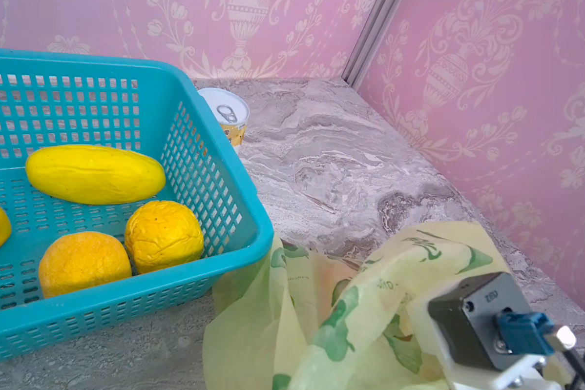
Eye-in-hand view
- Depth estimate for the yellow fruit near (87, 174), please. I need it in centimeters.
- 31.5 cm
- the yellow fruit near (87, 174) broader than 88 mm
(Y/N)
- N
